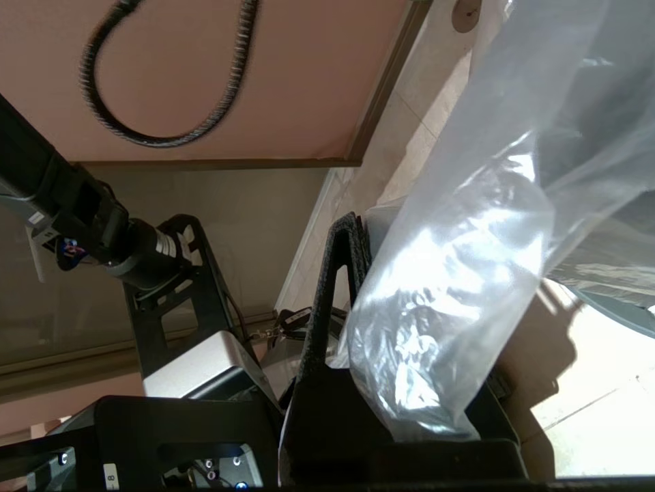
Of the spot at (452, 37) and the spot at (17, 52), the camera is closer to the spot at (17, 52).
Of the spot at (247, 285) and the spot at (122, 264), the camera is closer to the spot at (122, 264).
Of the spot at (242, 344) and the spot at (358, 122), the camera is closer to the spot at (242, 344).
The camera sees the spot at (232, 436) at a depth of 45cm.
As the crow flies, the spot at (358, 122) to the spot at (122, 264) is 53cm.
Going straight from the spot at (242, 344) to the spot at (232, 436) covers 16cm.
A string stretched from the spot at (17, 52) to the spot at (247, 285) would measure 79cm.
